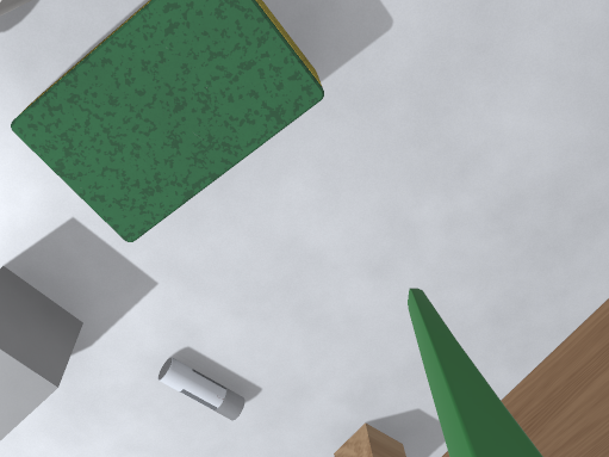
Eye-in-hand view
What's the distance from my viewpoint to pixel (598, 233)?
35.1 centimeters

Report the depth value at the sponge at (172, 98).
26.5 centimeters

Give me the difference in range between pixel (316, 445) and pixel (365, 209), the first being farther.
7.2 centimeters

